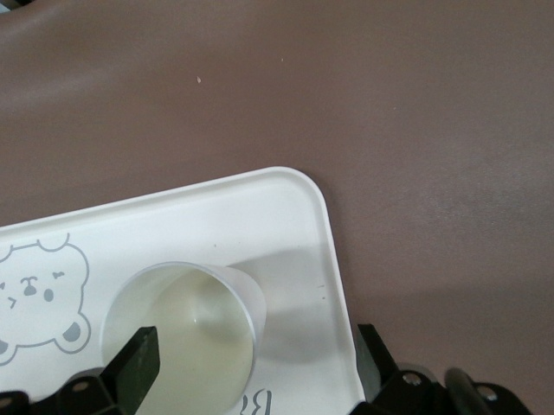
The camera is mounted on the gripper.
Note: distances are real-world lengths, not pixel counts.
distance between the point at x=356, y=324 and the point at x=511, y=99	183 mm.
the point at x=356, y=324 camera range	224 mm.
range to the point at x=523, y=273	212 mm.
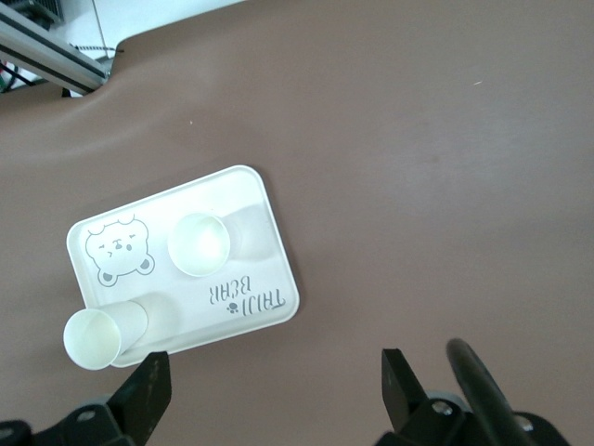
distance between the point at x=29, y=352 and the point at x=468, y=320	646 mm.
the point at x=327, y=92 camera range	477 mm.
range to the point at x=369, y=67	469 mm.
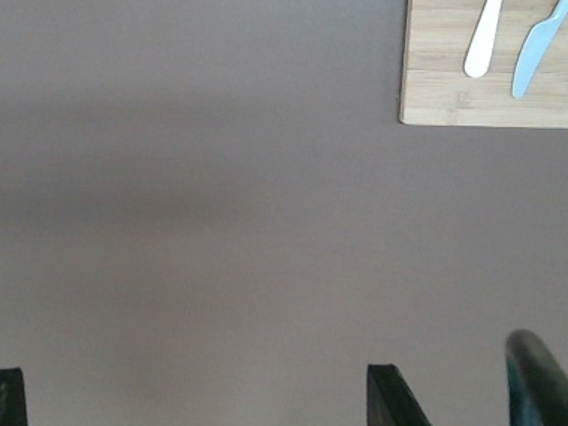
distance between the point at x=139, y=26 and the point at x=314, y=230	280 mm.
the point at x=139, y=26 camera range	557 mm.
range to the point at x=230, y=405	690 mm.
